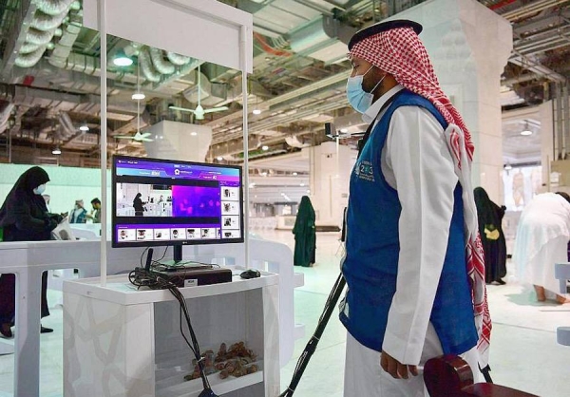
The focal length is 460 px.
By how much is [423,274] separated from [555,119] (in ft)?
35.2

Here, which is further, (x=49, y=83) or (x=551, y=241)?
(x=49, y=83)

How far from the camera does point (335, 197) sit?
16.6 meters

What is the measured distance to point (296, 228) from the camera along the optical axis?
8391 mm

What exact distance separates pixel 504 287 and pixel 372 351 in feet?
18.0

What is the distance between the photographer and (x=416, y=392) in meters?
1.22

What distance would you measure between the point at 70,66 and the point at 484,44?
6730mm

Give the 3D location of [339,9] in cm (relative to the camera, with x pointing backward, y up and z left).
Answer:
(-658, 270, -78)

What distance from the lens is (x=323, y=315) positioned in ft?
5.64

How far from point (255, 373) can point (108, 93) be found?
10049 mm

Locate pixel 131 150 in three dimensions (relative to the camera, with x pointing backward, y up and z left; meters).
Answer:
(-18.45, 1.92, 6.13)

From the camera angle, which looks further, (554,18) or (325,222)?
(325,222)

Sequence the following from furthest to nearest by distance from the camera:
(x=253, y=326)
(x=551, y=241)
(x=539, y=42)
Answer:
1. (x=539, y=42)
2. (x=551, y=241)
3. (x=253, y=326)

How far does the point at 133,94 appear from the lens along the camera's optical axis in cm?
984

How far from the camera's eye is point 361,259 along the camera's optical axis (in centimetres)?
127

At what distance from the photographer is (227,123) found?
14.1 m

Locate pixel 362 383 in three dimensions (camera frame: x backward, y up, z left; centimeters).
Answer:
(-130, -52, -22)

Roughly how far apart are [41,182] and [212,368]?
7.67ft

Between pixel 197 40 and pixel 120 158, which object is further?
pixel 197 40

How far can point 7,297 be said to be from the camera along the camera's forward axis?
141 inches

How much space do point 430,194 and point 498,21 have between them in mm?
5839

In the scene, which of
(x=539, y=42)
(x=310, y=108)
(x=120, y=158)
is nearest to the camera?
(x=120, y=158)

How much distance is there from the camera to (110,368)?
143 centimetres
